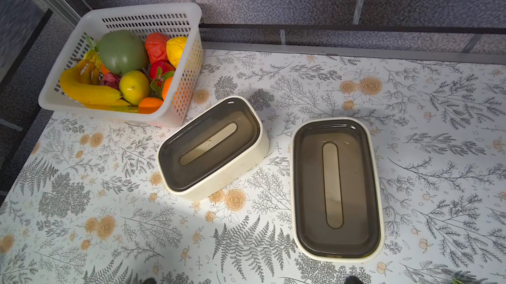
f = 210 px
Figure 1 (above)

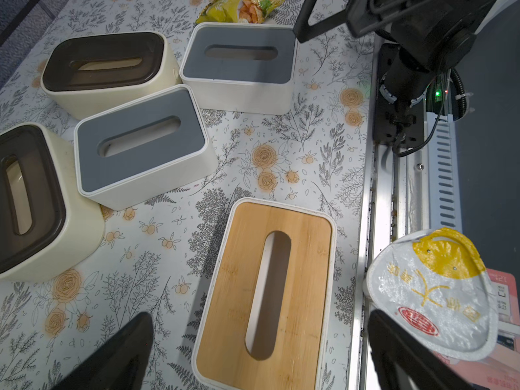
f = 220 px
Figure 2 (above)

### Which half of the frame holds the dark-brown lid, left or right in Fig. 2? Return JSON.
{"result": "left"}

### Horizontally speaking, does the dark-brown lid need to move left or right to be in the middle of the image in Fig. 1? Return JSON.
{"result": "left"}

